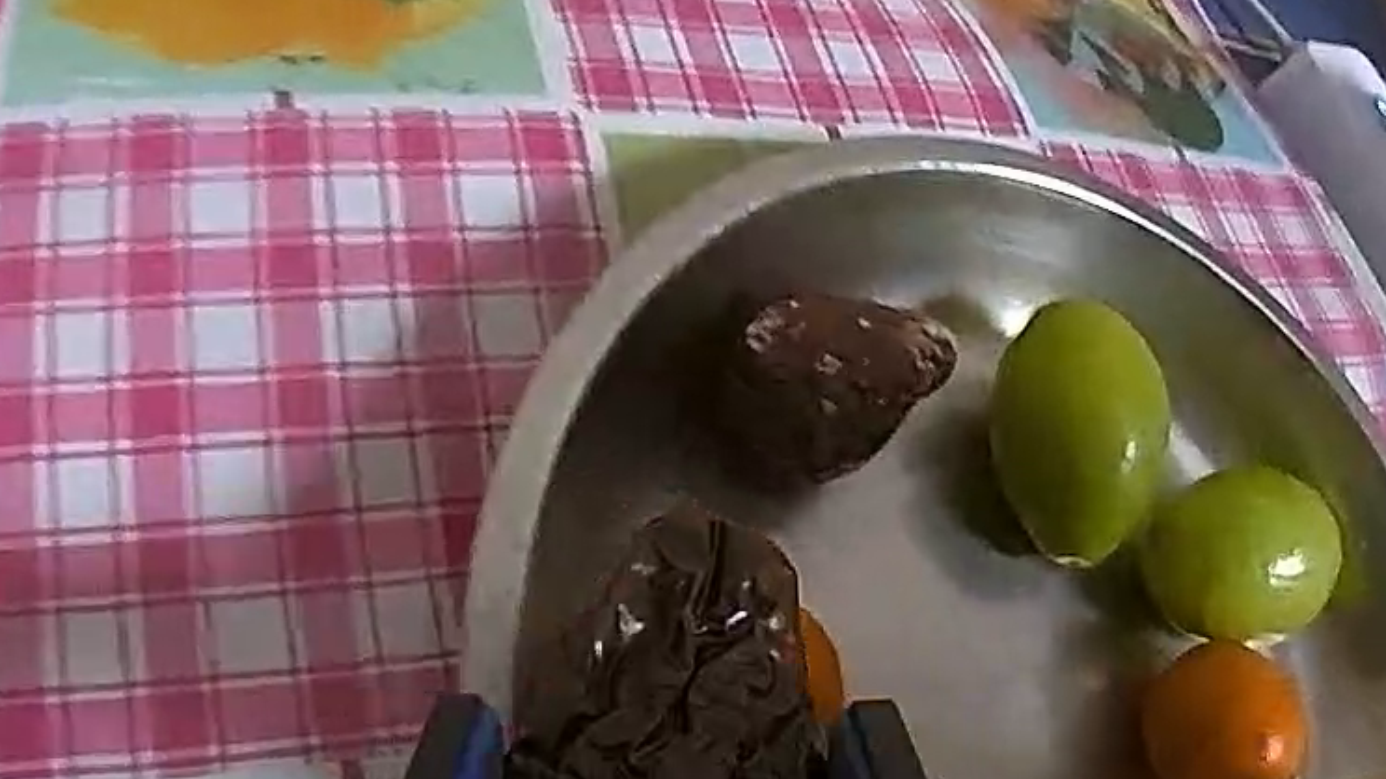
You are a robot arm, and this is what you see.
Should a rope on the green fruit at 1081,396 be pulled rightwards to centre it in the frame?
No
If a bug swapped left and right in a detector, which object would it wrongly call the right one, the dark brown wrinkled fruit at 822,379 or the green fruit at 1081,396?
The dark brown wrinkled fruit
